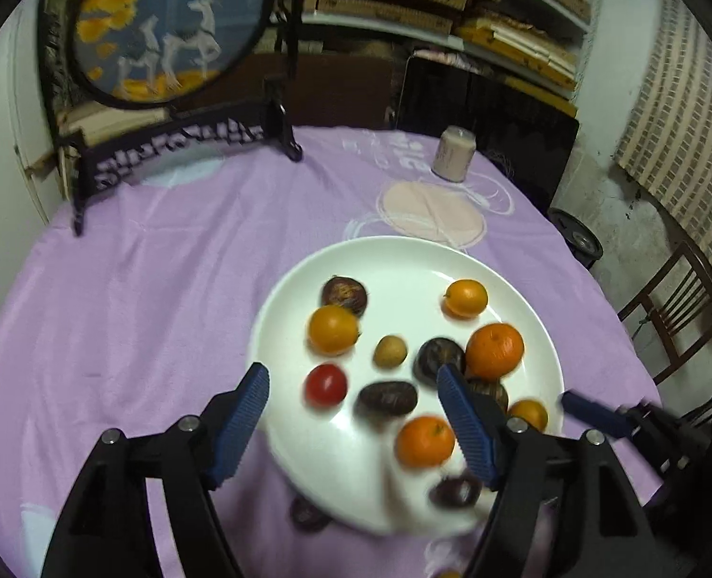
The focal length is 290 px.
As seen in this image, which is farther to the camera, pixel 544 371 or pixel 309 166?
pixel 309 166

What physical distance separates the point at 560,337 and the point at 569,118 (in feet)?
4.55

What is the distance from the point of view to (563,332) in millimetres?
273

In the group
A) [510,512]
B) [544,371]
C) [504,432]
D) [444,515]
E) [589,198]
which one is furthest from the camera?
[589,198]

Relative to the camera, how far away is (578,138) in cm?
107.2

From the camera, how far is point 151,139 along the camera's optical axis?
317 mm

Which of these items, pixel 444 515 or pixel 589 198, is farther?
pixel 589 198

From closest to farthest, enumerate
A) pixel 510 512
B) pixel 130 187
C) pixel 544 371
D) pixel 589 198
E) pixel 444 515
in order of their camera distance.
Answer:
pixel 510 512
pixel 444 515
pixel 544 371
pixel 130 187
pixel 589 198

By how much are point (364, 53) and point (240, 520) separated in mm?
1313

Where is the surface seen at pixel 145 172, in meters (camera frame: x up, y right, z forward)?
(0.189, -0.337, 0.353)

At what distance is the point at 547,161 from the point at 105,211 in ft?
5.40

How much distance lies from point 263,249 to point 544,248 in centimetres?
38.9

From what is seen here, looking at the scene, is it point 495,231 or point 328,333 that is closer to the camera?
point 328,333

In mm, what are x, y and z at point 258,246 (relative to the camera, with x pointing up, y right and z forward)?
(44, -101, 291)

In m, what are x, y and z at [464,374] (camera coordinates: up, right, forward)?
(-0.065, 0.083, 0.206)

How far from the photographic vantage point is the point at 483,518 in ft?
0.41

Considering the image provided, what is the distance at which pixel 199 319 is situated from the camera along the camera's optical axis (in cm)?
22.1

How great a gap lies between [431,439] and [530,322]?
160 millimetres

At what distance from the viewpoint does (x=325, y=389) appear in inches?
6.93

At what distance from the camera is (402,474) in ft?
0.55

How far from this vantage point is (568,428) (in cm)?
19.8

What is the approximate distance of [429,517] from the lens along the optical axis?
0.446 ft

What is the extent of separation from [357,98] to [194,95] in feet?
2.66
